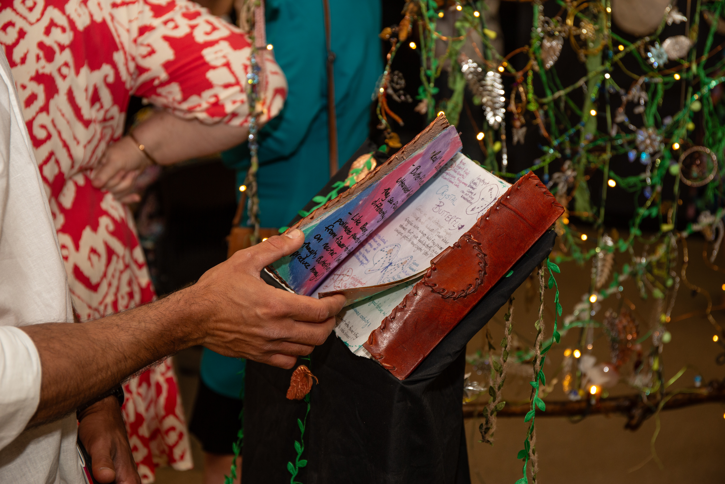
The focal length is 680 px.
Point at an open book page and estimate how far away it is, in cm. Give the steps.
Position in the image: (411, 243)
Edges: (336, 332), (481, 168)
Span in the image = √((481 − 336)² + (332 − 168)²) = 219 px
Actual span ≈ 20.6 cm
Depth = focal length × actual span / span in the image = 680 × 20.6 / 219 = 64.0 cm
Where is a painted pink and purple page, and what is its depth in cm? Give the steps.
Position in the image: (365, 208)
Edges: (280, 281), (454, 127)
Span in the image = √((454 − 280)² + (281 − 127)²) = 232 px
Actual span ≈ 21.2 cm
Depth = focal length × actual span / span in the image = 680 × 21.2 / 232 = 62.1 cm
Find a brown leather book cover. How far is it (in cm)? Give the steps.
Position in the image: (463, 275)
Edges: (380, 363), (546, 189)
Span in the image = √((546 − 380)² + (363 − 189)²) = 240 px
Actual span ≈ 20.7 cm
Depth = focal length × actual span / span in the image = 680 × 20.7 / 240 = 58.6 cm
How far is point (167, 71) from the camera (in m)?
0.851
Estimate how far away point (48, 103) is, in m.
0.769
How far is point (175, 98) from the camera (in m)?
0.874
